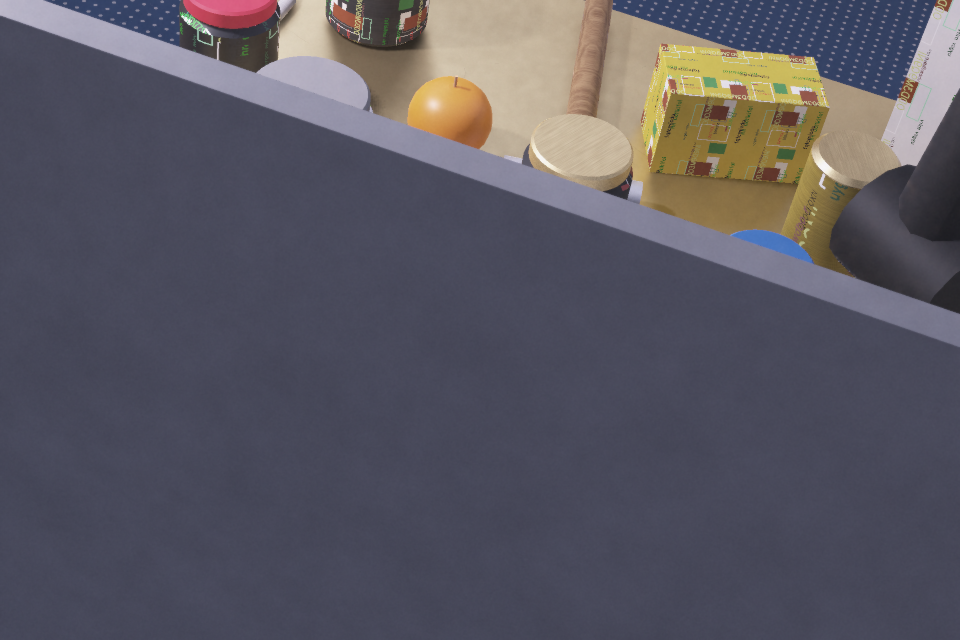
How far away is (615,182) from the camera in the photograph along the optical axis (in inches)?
43.54

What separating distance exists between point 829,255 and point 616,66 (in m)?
0.318

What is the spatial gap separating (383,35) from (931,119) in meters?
0.456

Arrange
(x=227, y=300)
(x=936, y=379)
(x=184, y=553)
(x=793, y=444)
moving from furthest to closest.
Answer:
(x=184, y=553)
(x=227, y=300)
(x=793, y=444)
(x=936, y=379)

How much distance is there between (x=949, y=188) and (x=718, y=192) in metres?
0.381

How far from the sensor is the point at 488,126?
1.216 m

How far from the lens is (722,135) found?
1239mm

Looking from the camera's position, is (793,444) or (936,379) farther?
(793,444)

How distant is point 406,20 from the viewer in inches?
51.95

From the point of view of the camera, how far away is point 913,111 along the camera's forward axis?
119.2cm

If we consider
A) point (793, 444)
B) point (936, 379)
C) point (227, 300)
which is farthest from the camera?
point (227, 300)

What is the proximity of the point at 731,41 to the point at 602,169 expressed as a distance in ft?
6.545

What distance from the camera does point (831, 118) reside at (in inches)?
53.18

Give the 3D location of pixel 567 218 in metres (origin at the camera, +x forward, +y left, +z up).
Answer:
(0.657, -0.037, 0.043)

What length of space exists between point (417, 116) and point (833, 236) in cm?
38.2

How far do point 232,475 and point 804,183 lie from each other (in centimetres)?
49.2

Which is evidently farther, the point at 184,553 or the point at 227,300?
the point at 184,553

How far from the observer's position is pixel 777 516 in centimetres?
72.7

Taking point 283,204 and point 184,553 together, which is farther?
point 184,553

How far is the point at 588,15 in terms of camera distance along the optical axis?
4.505 ft

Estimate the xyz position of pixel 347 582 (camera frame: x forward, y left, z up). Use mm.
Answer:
(886, 75, -150)

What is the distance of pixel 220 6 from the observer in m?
1.158

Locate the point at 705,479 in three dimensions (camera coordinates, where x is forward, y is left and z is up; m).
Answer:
(0.729, -0.106, -0.075)
